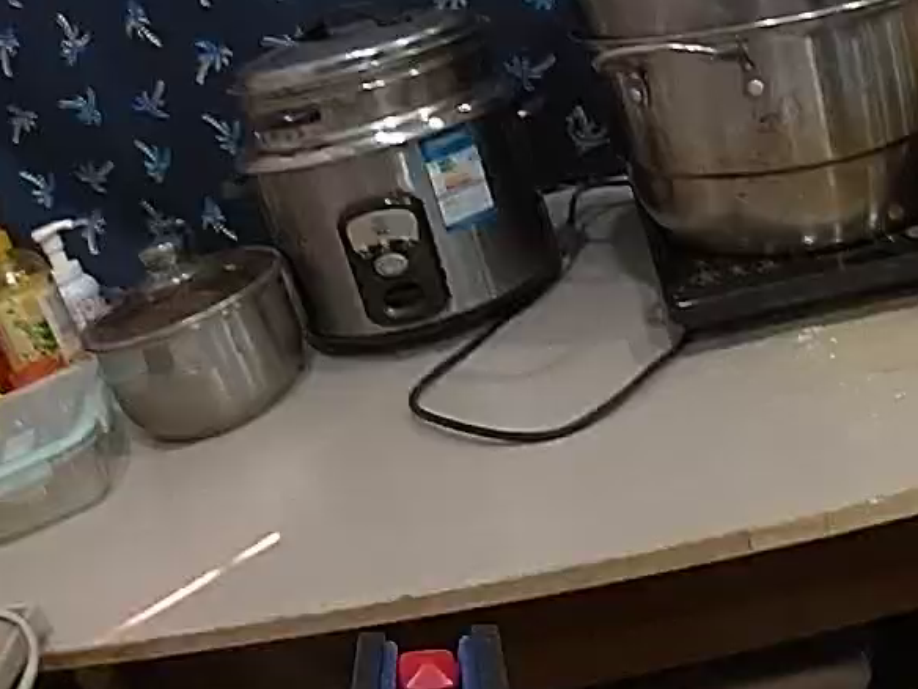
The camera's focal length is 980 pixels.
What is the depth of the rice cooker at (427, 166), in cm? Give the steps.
Actual span ≈ 22.5 cm
Edges: (263, 209), (524, 141)
Apparent span = √((524 - 263)² + (209 - 141)²) = 270 px
Depth = focal length · actual span / apparent span = 980 · 22.5 / 270 = 81.7 cm
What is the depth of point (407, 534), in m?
0.596
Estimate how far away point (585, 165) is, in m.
1.029
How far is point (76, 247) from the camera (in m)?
1.123
